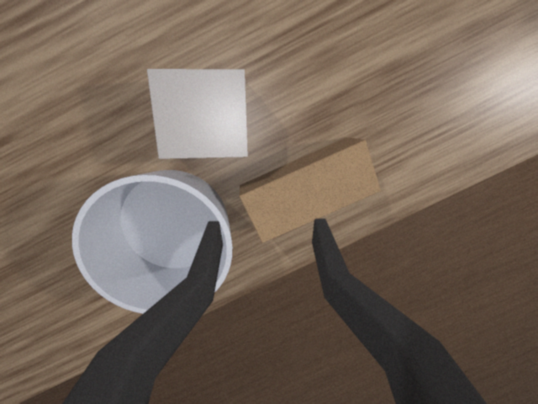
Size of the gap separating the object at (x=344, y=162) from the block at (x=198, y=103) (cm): 2.9
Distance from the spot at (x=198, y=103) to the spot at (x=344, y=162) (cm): 13.2
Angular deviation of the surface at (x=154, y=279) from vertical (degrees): 6
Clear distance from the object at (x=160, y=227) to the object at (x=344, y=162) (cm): 1.9
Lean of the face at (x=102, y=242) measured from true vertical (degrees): 6
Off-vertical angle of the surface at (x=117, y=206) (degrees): 6
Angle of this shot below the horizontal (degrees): 72
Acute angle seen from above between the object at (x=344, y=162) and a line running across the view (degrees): 23
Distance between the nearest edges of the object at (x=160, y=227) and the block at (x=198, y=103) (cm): 1.2
